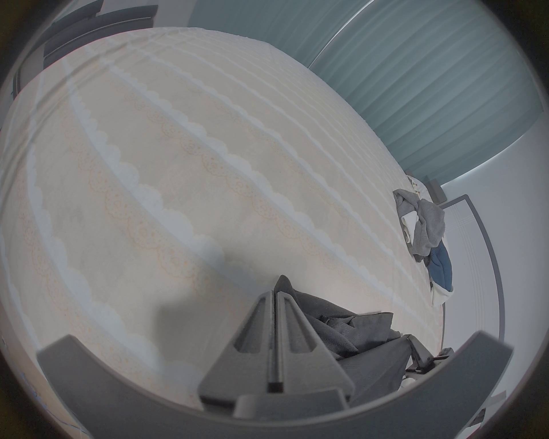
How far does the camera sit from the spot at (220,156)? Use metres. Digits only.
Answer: 0.127
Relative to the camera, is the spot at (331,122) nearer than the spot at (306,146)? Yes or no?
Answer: no
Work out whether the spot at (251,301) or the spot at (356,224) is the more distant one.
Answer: spot at (356,224)
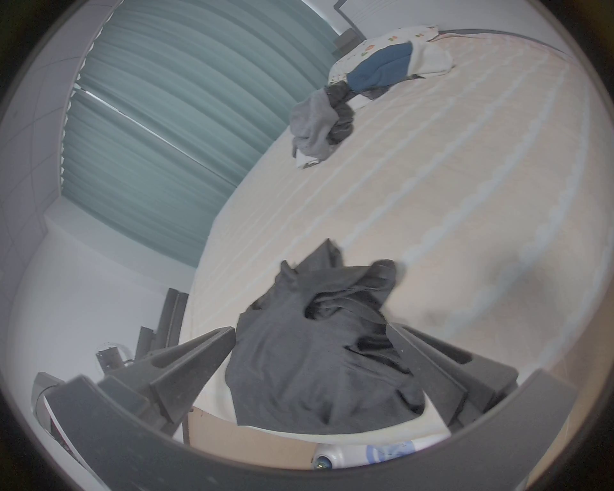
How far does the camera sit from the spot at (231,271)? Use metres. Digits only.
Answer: 0.507
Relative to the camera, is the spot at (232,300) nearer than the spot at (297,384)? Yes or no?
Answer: no
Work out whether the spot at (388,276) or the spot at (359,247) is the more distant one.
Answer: spot at (359,247)
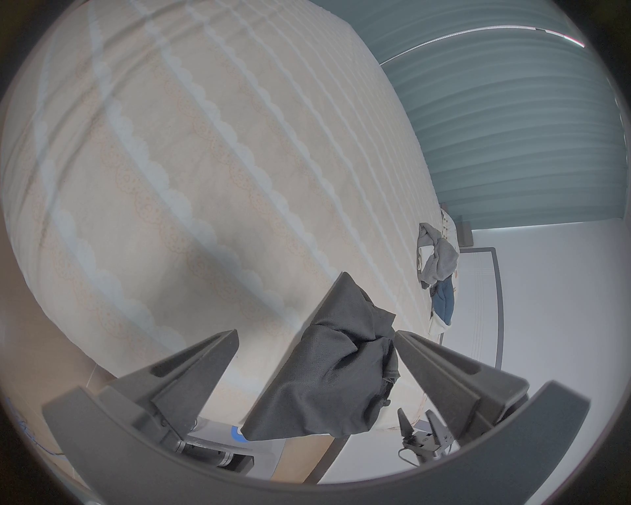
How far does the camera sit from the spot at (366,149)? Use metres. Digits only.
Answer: 0.314
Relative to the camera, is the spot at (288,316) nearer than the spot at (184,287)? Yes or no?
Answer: no
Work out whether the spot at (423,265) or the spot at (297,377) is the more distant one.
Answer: spot at (423,265)
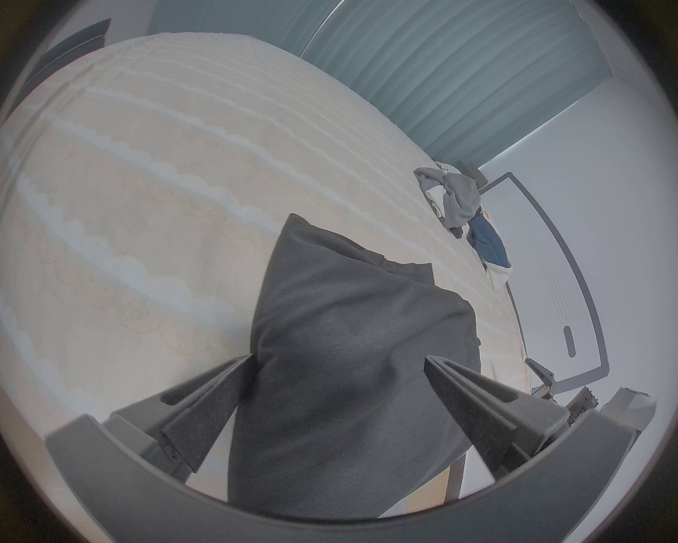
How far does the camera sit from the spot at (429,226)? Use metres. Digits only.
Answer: 0.349
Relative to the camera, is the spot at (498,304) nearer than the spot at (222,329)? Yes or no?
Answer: no
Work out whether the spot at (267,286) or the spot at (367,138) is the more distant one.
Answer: spot at (367,138)
